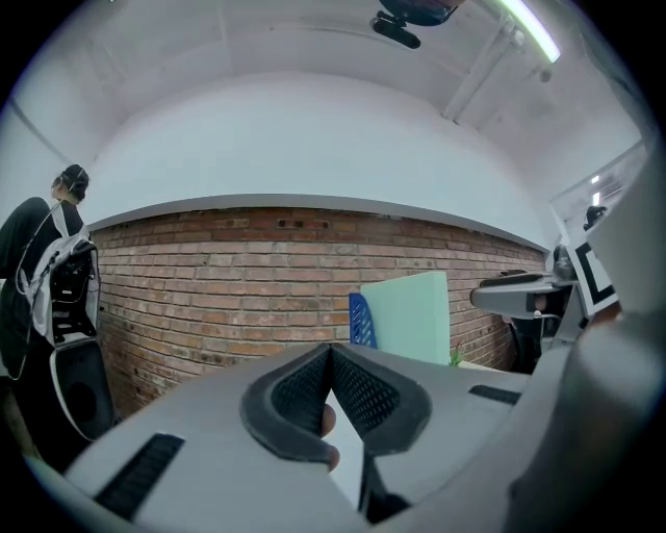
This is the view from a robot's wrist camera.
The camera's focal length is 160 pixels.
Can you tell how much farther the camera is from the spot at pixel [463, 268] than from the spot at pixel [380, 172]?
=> 14.2 cm
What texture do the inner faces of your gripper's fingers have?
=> A bumpy, grid-like texture.
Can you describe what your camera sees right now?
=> I'm in an indoor room, looking past my dark gripper fingers at a brick wall with a plain white section above it. A pale green panel stands in front of the bricks beside a blue item with holes in it. On the left is a person in dark clothes wearing a backpack-like rig, and on the right there is some grey equipment.
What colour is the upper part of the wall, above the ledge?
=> The upper part of the wall is white.
